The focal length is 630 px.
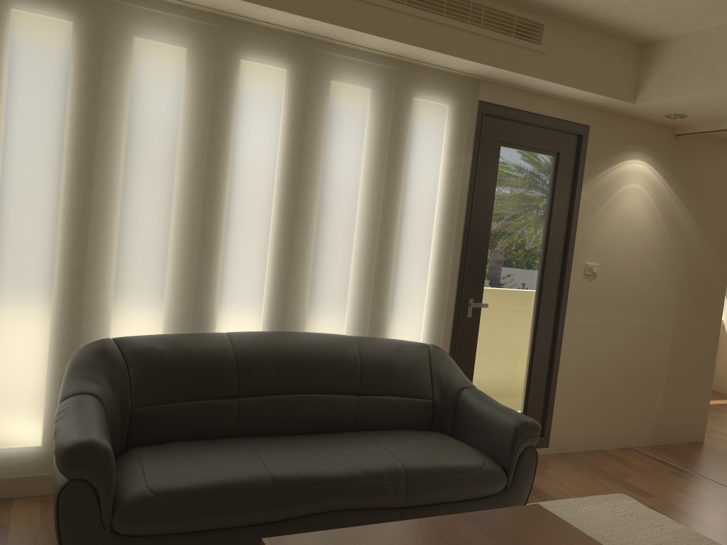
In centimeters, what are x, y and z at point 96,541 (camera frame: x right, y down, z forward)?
(-101, 102, 237)

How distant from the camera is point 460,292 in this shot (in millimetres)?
4257

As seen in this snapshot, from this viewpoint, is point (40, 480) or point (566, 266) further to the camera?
point (566, 266)

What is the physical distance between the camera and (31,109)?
303 cm

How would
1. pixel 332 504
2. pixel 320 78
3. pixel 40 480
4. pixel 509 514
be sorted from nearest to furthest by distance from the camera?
pixel 509 514, pixel 332 504, pixel 40 480, pixel 320 78

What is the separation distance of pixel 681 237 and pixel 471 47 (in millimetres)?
2638

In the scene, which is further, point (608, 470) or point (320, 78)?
point (608, 470)

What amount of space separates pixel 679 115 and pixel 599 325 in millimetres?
1635

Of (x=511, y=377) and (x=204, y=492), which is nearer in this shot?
(x=204, y=492)

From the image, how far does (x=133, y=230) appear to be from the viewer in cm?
329

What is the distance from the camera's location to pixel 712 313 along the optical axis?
17.8 ft

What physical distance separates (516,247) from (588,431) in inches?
64.1

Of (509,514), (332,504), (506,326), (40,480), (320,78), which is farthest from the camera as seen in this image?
(506,326)

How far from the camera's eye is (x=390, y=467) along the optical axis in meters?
2.94

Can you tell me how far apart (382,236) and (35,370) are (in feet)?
6.73

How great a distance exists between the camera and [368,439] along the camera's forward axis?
10.6ft

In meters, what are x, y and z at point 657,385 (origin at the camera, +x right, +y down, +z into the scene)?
(2.43, 0.94, 5.22)

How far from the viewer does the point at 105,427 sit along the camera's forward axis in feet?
8.49

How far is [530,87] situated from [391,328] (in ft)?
6.12

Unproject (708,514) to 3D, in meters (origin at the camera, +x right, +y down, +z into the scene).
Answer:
(2.16, 1.51, 3.93)

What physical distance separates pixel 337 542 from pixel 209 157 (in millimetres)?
2146

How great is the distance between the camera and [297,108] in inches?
142

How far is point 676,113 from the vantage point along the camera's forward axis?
452 centimetres
